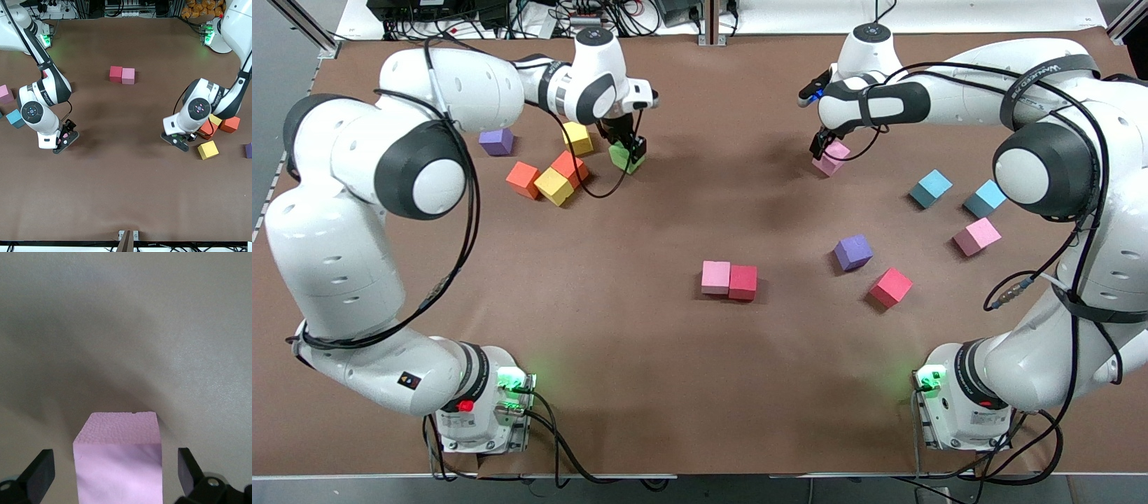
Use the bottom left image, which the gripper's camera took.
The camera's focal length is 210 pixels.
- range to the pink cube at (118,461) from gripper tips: 3 centimetres
